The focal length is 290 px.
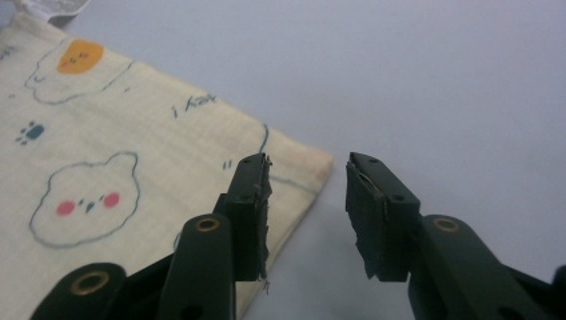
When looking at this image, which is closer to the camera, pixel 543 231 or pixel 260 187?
pixel 260 187

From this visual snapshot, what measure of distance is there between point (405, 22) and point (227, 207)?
0.190 meters

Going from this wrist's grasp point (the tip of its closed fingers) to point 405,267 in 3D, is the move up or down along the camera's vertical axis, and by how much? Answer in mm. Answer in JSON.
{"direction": "down", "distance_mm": 21}

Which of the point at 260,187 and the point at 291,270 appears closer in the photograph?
the point at 260,187

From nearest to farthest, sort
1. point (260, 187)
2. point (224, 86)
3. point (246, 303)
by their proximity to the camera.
point (260, 187)
point (246, 303)
point (224, 86)

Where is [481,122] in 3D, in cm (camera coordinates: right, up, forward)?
(10.3, 1.9, 14.9)

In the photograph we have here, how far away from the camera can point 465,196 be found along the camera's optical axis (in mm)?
129

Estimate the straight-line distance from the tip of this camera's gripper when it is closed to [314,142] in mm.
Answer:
43

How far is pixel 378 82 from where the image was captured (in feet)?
0.558

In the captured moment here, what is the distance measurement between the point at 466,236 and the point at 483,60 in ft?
0.505

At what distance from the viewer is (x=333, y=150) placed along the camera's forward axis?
14.8 centimetres

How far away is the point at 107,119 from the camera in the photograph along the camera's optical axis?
175 millimetres

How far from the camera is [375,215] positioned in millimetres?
77

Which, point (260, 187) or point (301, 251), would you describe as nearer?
point (260, 187)

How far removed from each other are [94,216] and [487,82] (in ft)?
0.728

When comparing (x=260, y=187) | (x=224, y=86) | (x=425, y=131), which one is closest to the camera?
(x=260, y=187)

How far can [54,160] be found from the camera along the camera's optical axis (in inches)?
6.40

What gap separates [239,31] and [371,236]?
0.182 m

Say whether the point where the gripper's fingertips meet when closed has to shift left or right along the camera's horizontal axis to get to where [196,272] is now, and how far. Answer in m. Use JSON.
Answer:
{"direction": "left", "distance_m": 0.025}

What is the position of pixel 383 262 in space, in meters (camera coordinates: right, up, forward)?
(0.026, -0.026, 0.074)

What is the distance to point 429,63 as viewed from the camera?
174 mm

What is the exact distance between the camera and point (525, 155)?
0.137 metres

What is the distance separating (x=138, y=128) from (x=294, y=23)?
0.129m

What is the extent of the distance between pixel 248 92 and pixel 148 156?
0.068 meters

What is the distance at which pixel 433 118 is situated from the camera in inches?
6.02

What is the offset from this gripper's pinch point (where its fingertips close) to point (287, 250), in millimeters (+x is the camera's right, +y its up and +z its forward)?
(-7, -32, 11)

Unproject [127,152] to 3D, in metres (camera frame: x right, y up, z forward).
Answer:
(-0.086, 0.004, 0.160)
